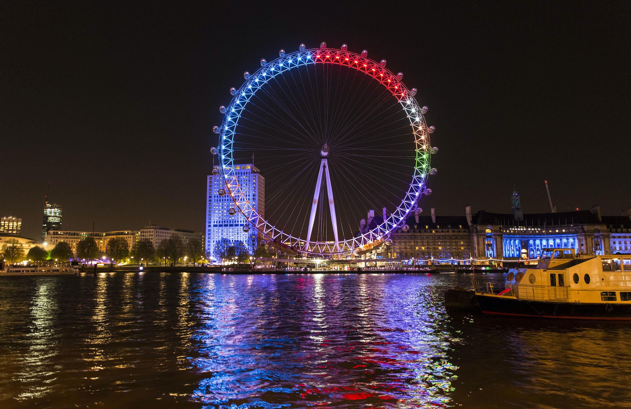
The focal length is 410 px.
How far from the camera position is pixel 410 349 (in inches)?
707

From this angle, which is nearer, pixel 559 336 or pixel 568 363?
pixel 568 363

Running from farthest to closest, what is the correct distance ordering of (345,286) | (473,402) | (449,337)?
(345,286)
(449,337)
(473,402)

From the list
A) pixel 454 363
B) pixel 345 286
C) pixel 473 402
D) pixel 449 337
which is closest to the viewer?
pixel 473 402

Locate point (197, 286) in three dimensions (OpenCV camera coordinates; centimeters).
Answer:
(-1755, 1225, 6172)

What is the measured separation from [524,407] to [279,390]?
6.81 m

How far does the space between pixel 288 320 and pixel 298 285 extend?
40.3 metres

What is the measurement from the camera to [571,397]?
39.4 feet

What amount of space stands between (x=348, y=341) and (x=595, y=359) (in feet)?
33.3

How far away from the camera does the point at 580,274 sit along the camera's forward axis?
26609 millimetres

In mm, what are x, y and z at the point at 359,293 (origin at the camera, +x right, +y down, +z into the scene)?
(5117, 10488, 48656)

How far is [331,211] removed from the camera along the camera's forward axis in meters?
73.4

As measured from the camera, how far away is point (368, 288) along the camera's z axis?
192 feet

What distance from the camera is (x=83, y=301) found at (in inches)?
1540

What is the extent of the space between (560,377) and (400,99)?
177ft

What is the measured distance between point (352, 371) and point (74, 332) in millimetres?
16453

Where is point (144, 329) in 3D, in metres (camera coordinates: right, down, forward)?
(-9.50, 6.98, 23.06)

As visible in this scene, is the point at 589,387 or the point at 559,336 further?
the point at 559,336

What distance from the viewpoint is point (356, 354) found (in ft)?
55.7

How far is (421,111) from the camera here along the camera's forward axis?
206 feet

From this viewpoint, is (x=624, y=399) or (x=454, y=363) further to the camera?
(x=454, y=363)

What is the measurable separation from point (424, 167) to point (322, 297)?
99.4 feet

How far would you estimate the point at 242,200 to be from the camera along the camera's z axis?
222 ft
